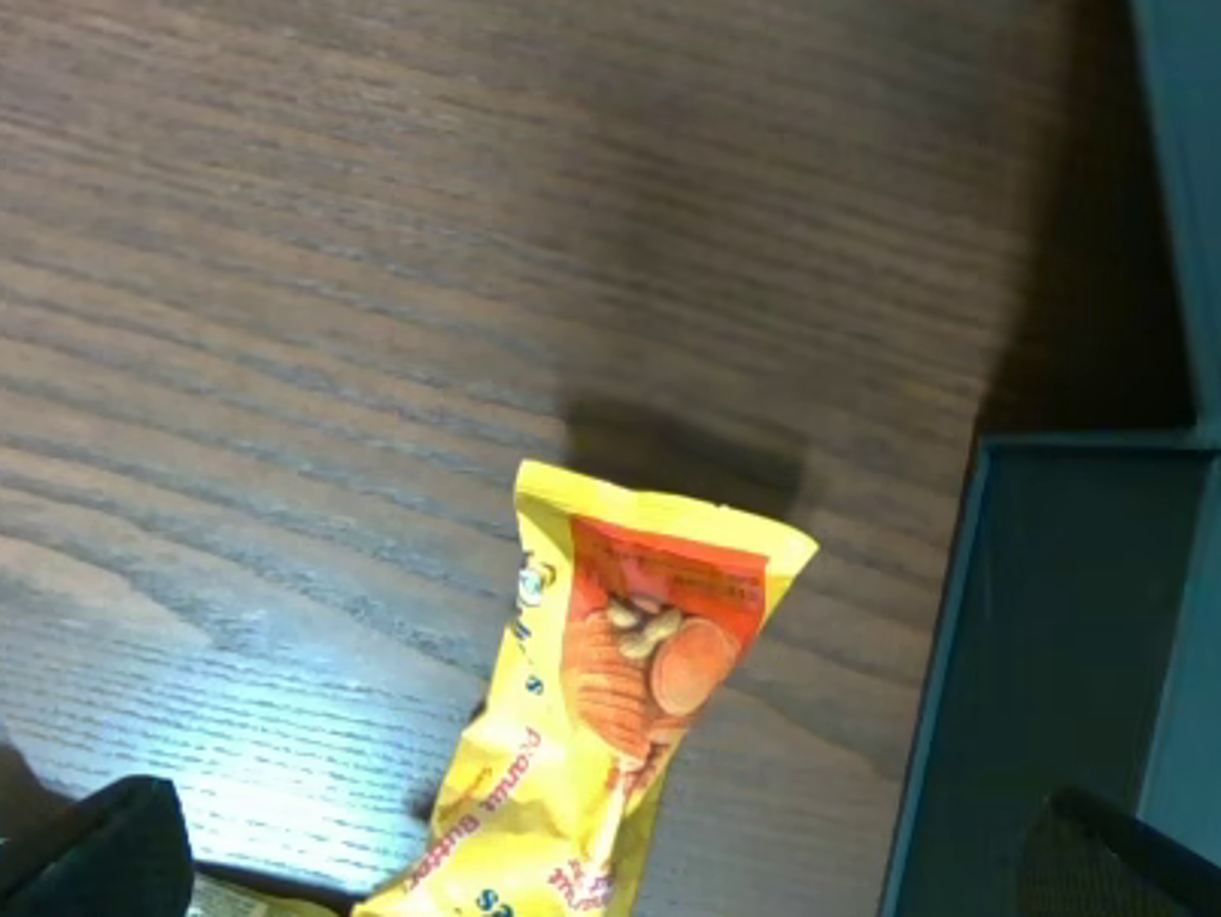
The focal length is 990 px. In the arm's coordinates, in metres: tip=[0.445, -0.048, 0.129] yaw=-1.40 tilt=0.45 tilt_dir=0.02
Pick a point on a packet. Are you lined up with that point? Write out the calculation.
Packet: pixel (660, 572)
Where the gripper would land: (554, 647)
Gap right in the image ≈ 0.021 m
Gap up in the image ≈ 0.016 m
Image right, in the arm's axes = (cos(yaw), sin(yaw)) = (cos(-1.40), sin(-1.40)) = (0.170, -0.985)
Image up, in the arm's axes = (-sin(yaw), cos(yaw)) = (0.985, 0.170)
Move = gap right × image right + gap up × image up = 0.021 × (0.170, -0.985) + 0.016 × (0.985, 0.170) = (0.019, -0.018) m
New position = tip + move = (0.445, -0.048) + (0.019, -0.018) = (0.464, -0.066) m
Distance to move = √(0.019² + (-0.018)²) = 0.026 m
Lined up (within 0.02 m)? 0.026 ≥ 0.02, so no
